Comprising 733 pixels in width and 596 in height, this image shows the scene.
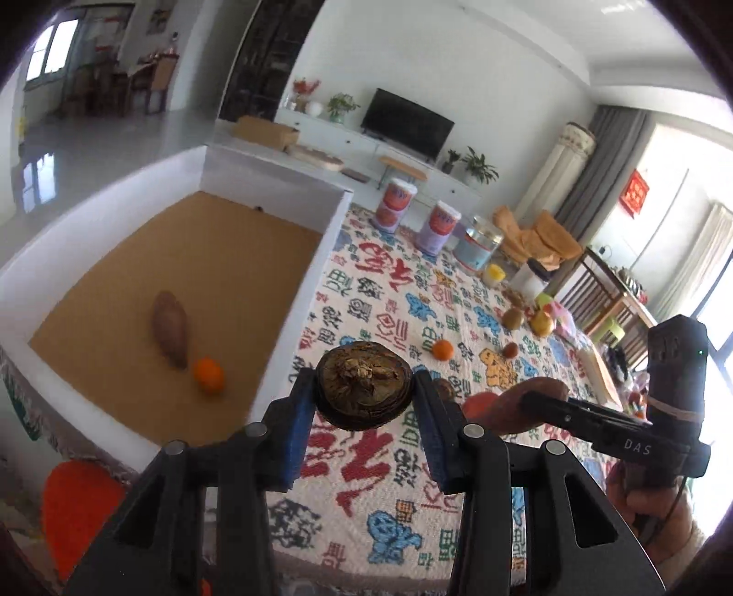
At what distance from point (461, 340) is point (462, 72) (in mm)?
2957

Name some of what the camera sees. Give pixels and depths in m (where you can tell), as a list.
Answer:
- small orange (209, 375): 0.214 m
- sweet potato (170, 329): 0.219 m
- white box (320, 256): 0.285 m
- red cushion (77, 499)
- dark brown wrinkled fruit (363, 390): 0.105 m

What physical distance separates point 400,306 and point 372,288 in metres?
0.053

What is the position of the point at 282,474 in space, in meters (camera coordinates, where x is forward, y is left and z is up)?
(0.061, 0.020, -0.044)

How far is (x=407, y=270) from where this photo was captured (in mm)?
544

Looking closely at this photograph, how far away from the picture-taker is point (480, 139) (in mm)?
2380

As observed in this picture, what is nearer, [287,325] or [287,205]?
[287,325]

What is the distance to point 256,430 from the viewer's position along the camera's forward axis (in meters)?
0.073

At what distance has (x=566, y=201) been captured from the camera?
2198 mm

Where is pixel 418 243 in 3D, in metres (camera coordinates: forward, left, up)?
(0.631, -0.128, 0.137)

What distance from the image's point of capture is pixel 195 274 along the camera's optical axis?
1.033ft

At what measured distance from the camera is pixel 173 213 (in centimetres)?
37.4

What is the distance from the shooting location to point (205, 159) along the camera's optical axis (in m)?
0.410

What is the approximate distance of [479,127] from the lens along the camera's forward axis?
231.1cm

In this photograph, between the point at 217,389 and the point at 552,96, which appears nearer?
the point at 217,389

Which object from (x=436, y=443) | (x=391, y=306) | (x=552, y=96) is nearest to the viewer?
(x=436, y=443)

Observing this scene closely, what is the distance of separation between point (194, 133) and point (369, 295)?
9.668 feet

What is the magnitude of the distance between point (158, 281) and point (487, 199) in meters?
3.113
